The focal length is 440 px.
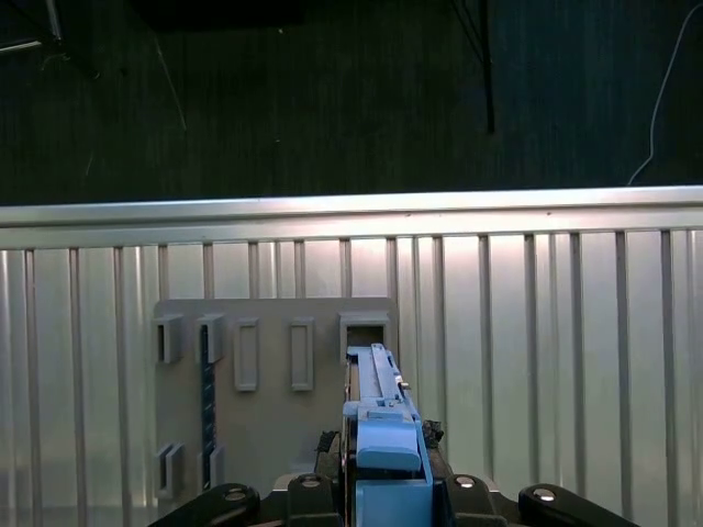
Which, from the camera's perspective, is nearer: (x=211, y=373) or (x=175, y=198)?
(x=211, y=373)

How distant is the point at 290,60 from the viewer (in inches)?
46.50

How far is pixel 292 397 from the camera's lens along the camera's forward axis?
14.25 inches

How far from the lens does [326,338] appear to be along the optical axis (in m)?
0.362

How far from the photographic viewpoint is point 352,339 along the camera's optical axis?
363 millimetres

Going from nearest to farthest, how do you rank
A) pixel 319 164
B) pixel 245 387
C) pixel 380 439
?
pixel 380 439 < pixel 245 387 < pixel 319 164

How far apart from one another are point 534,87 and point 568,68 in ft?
0.353

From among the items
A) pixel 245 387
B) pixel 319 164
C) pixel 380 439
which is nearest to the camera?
pixel 380 439

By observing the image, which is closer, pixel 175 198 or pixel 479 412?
pixel 479 412

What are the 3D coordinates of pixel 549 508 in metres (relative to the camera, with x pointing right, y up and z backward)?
(0.046, -0.056, -0.100)

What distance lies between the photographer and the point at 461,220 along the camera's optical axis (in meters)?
0.373

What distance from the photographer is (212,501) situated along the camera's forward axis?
0.100 metres

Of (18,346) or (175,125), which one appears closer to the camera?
(18,346)

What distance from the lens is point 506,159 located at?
1174mm

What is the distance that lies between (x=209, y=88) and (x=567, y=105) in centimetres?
98.0

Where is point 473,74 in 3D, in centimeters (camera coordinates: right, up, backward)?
(33.2, 52.9, -117.3)

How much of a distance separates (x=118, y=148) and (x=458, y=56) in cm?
96.8

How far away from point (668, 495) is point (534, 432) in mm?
129

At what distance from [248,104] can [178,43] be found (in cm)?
26.1

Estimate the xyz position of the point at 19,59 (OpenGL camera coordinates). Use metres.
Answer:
(-0.918, 0.577, -1.188)

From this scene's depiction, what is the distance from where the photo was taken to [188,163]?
3.900 ft

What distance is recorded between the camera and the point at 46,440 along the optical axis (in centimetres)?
37.6

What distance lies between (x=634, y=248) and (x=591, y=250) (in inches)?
1.46
